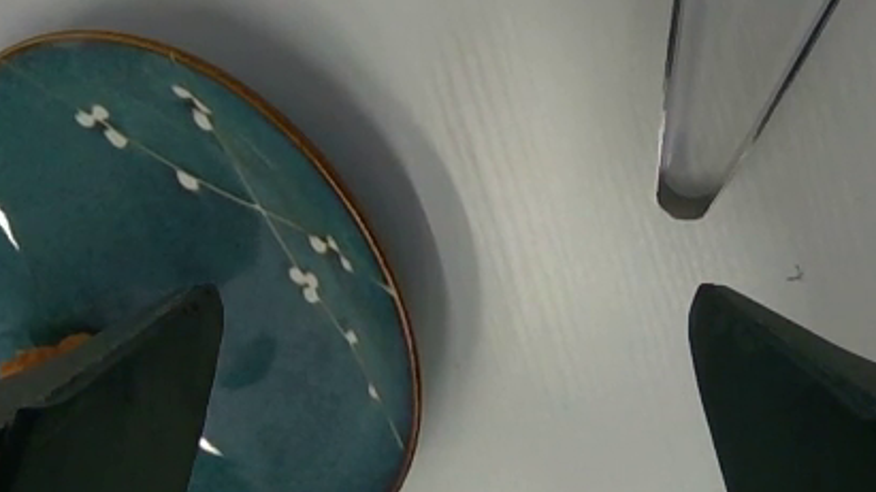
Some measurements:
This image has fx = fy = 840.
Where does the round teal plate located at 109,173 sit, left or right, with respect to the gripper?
That's left.
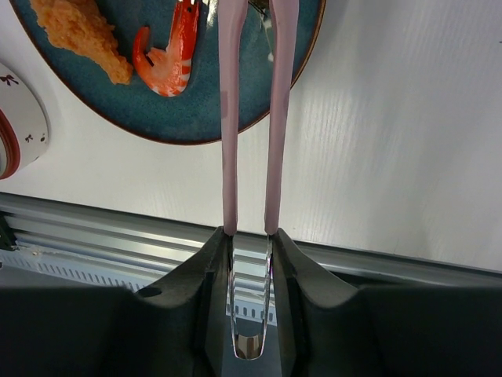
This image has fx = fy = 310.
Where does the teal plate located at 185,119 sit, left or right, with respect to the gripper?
That's left.
